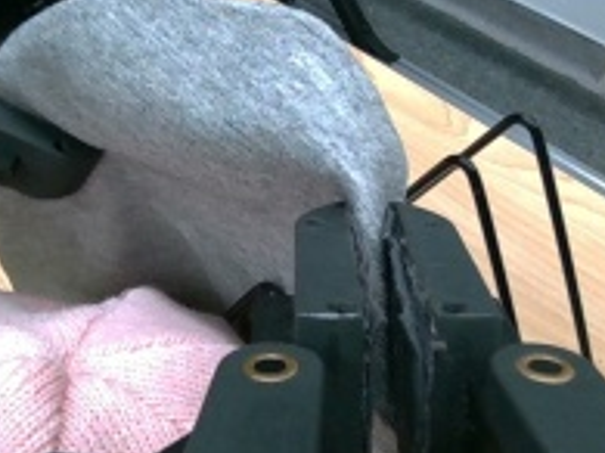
Please tell me the depth of the grey hat at pixel (228,107) as seen from the camera. No need to be exact. Tell me briefly.
In this image, the depth of the grey hat at pixel (228,107) is roughly 12 cm.
Report the depth value at pixel (10,308). No need to be exact. Tell me briefly.
Seen from the camera, pixel (10,308) lies at a depth of 14 cm.
How far away does pixel (187,383) sit from the point where this was shot? No need to be exact. Tell me briefly.
In this image, the depth of pixel (187,383) is roughly 13 cm.
what is distance of the pink hat at pixel (69,383) to the camera
No need to be exact. Tell me briefly.
The pink hat at pixel (69,383) appears at a camera distance of 12 cm.
Pixel (237,420) is it farther from camera than pixel (463,277)? Yes or no?
No.
